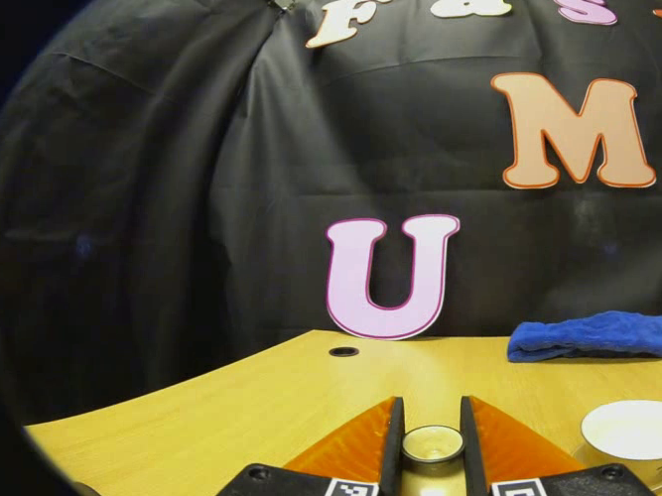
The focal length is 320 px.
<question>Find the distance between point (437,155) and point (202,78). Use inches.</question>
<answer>The distance is about 28.9 inches.</answer>
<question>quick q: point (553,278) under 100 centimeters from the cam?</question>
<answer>Yes.</answer>
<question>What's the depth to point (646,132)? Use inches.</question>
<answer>I'd estimate 16.2 inches.</answer>
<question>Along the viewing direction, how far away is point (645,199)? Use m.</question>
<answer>It's 0.431 meters away.</answer>
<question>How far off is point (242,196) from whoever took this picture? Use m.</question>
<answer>It's roughly 0.809 meters from the lens.</answer>
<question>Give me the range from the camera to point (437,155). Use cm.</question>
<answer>It's about 68.4 centimeters away.</answer>
